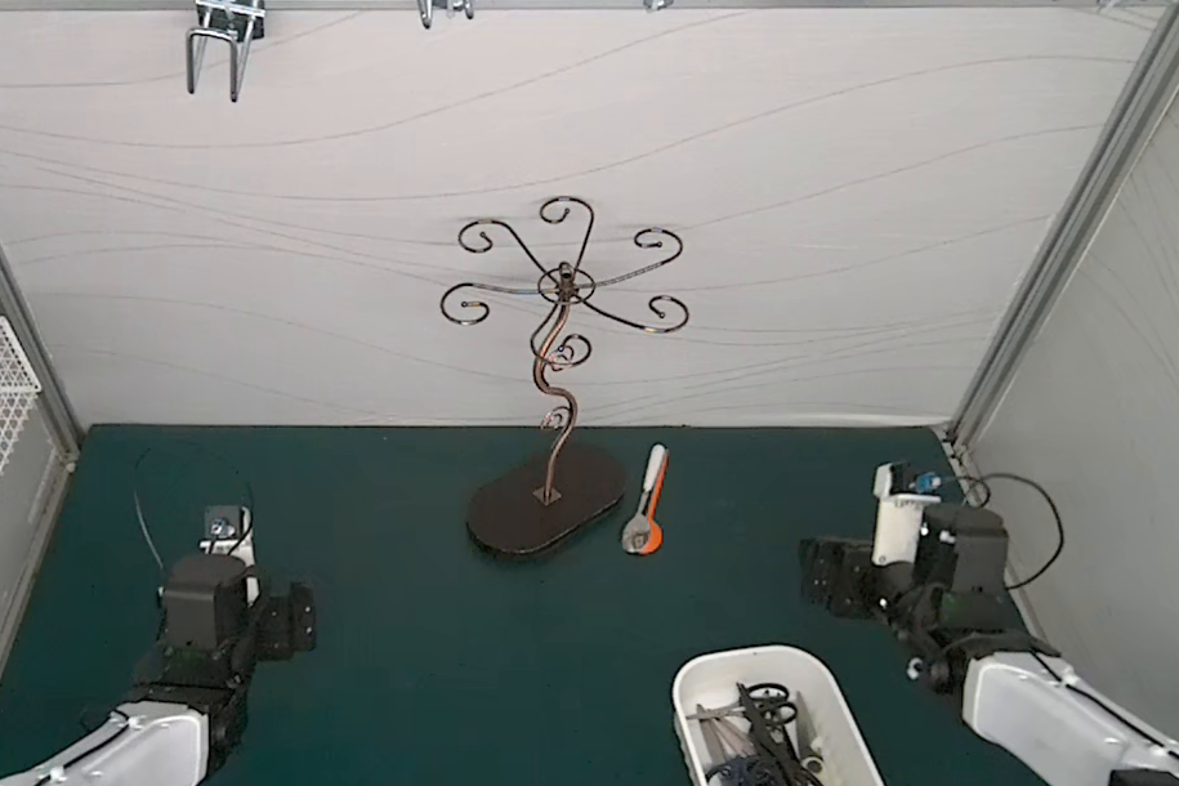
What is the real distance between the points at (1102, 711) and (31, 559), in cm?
111.2
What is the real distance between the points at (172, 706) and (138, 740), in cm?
6.8
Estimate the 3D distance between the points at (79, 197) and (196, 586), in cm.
53.8
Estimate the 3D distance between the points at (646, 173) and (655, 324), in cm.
21.5
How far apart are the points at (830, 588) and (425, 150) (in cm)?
58.8
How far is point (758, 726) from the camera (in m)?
0.950
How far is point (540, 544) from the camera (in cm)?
110.8
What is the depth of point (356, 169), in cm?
98.2
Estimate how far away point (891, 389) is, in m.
1.216
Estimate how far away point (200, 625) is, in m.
0.711
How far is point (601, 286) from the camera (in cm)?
92.9
